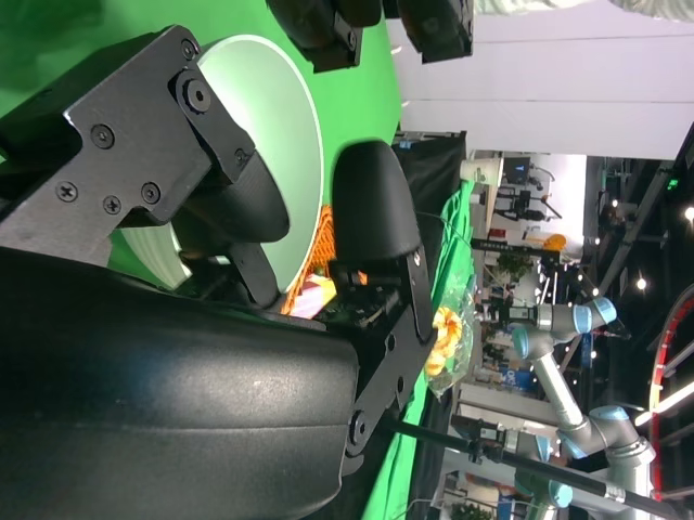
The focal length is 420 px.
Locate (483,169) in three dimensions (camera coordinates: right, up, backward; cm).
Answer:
(35.8, 24.4, -114.6)

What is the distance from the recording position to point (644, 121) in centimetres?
206.5

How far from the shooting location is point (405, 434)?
87.7 cm

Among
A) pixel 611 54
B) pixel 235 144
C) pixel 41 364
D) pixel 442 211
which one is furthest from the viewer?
pixel 611 54

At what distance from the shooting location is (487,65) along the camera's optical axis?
6.787ft

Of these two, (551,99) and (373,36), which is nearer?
(373,36)

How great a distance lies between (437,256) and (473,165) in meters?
0.305

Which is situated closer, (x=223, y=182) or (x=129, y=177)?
(x=129, y=177)

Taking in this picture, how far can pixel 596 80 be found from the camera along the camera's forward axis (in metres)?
1.951

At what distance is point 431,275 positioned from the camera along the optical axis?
3.315 ft

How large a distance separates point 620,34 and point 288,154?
6.553ft

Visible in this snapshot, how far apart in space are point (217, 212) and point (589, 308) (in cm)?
119.0

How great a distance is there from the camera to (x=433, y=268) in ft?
3.324

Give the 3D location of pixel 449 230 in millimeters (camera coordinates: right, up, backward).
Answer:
(253, 75, -1091)

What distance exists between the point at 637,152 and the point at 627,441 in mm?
1601

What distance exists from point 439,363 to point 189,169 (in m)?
0.992

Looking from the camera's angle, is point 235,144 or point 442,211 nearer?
point 235,144

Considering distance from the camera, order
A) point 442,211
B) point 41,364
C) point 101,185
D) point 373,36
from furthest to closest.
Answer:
point 442,211 > point 373,36 > point 101,185 > point 41,364

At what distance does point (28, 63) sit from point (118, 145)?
0.243 meters

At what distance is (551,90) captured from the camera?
207.0 centimetres

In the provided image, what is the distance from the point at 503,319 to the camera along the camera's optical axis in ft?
3.827

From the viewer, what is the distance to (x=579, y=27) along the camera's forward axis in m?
1.765

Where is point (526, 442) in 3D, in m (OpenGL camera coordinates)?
(0.461, -0.485, -1.102)
